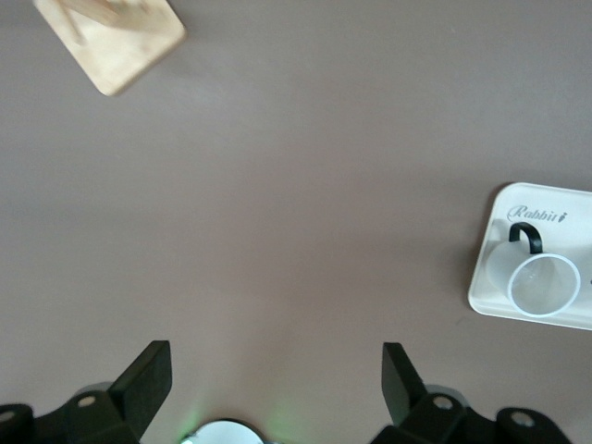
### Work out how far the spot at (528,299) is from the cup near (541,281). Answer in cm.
3.9 centimeters.

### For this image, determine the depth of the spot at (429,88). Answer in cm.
51.5 centimeters.

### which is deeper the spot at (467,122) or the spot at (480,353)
The spot at (480,353).

